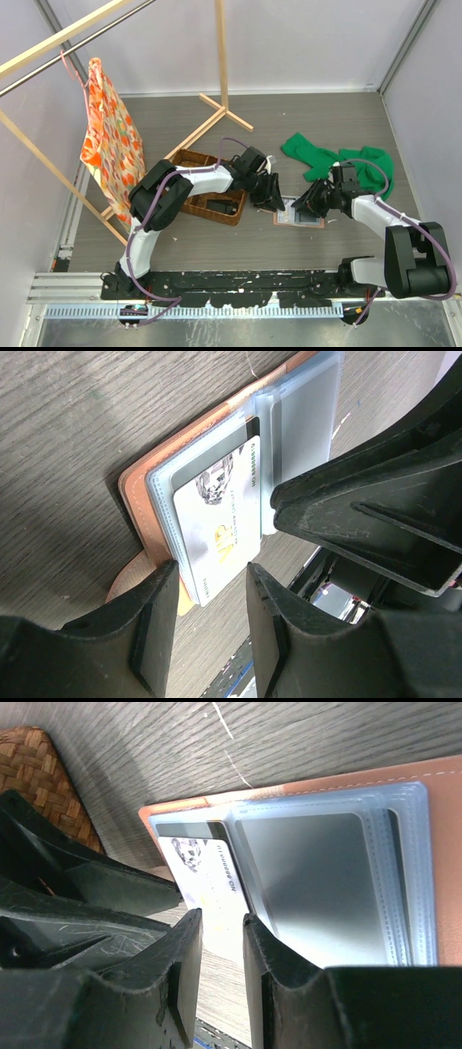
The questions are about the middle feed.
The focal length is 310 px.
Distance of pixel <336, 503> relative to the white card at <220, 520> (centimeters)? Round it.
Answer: My estimate is 5 cm.
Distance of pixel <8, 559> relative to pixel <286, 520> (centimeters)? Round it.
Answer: My estimate is 11 cm.
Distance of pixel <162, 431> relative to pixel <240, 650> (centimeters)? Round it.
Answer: My estimate is 25 cm.
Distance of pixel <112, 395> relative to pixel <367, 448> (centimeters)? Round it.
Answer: My estimate is 12 cm.
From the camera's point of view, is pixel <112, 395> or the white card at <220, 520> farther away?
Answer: the white card at <220, 520>
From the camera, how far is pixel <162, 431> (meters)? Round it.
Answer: Depth: 0.11 m.
